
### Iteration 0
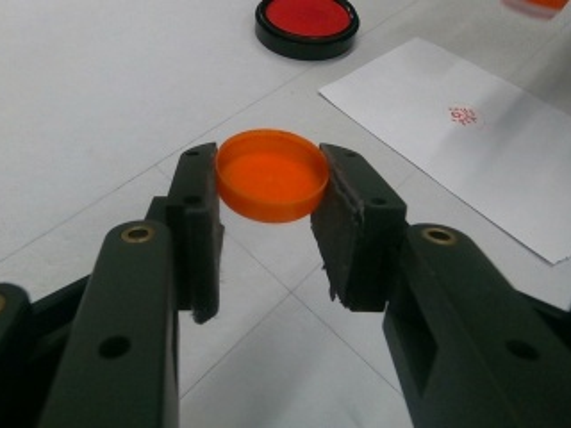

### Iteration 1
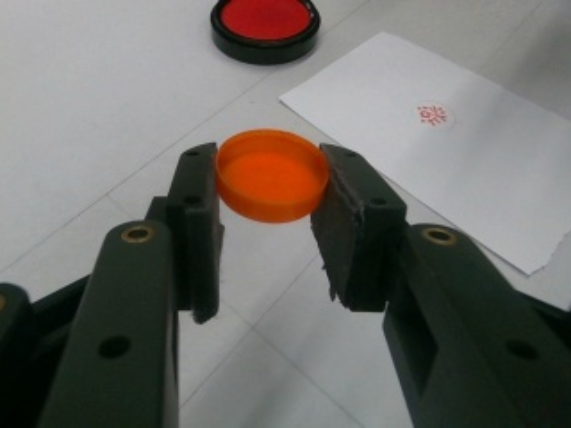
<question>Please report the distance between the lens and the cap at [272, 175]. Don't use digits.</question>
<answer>Nine centimetres</answer>
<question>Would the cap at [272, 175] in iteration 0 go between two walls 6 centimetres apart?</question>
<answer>Yes</answer>
